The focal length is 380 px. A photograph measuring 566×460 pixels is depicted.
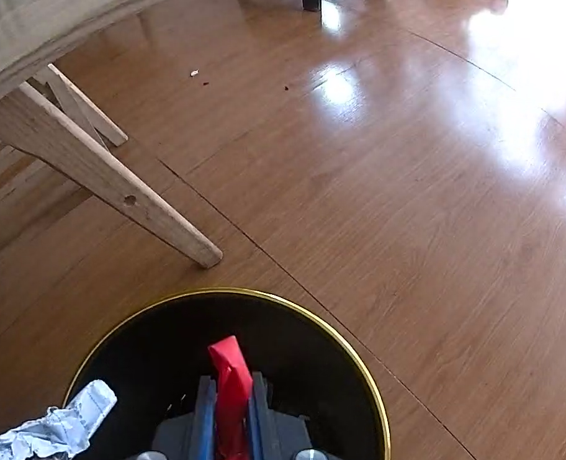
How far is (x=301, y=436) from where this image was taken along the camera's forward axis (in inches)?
3.31

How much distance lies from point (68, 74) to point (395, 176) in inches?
39.33

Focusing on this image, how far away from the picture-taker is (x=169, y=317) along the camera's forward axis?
0.983 ft

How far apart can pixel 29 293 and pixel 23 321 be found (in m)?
0.06

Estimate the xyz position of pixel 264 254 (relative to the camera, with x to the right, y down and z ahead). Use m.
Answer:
(-0.030, 0.038, 0.611)

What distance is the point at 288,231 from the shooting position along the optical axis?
2.073 ft

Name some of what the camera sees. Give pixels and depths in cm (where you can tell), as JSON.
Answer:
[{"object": "red scrap", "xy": [228, 386], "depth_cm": 10.2}, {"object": "wooden table", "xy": [55, 33]}]

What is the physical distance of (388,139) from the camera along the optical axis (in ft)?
2.44

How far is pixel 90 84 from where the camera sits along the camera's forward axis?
94.4 centimetres

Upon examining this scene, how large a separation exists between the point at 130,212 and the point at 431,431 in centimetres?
49.1

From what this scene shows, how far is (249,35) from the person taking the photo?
1.00m

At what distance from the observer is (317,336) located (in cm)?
28.1

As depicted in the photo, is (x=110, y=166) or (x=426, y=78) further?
(x=426, y=78)

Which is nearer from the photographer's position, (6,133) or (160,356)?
(6,133)

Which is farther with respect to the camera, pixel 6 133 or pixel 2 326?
pixel 2 326

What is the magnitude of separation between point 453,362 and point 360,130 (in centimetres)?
47.6

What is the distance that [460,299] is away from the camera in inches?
22.01

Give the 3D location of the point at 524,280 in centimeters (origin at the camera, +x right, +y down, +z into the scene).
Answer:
(42.6, 6.7, 57.2)
